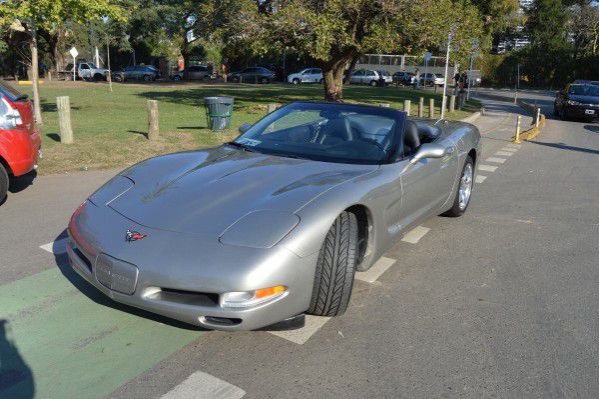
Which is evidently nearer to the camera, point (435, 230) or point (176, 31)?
point (435, 230)

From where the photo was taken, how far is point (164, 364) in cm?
290

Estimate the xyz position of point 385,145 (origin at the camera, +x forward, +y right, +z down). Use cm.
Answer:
(423, 72, -45)

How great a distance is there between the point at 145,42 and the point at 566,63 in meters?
44.9

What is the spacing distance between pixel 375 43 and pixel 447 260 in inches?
488

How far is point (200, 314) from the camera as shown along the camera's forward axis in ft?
8.97

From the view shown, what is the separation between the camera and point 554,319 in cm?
359

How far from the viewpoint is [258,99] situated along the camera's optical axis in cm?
2369

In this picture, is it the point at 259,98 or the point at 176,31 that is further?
the point at 176,31

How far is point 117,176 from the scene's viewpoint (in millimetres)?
3914

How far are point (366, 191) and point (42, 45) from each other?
55430mm

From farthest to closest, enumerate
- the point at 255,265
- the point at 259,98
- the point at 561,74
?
1. the point at 561,74
2. the point at 259,98
3. the point at 255,265

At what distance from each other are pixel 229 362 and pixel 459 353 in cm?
139

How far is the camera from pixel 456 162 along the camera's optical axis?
532 cm

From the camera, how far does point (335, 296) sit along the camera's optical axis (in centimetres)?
322

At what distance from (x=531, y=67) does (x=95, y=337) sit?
62506 millimetres

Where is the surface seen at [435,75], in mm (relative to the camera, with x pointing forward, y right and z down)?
(45531, 12168, -11054)

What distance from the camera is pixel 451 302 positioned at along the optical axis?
12.6ft

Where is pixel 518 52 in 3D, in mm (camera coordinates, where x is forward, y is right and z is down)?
(58812, 25275, -16927)

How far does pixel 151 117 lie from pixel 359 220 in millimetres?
7997

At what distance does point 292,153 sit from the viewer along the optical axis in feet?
13.7

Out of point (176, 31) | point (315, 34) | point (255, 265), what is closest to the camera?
point (255, 265)

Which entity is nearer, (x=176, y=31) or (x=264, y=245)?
(x=264, y=245)
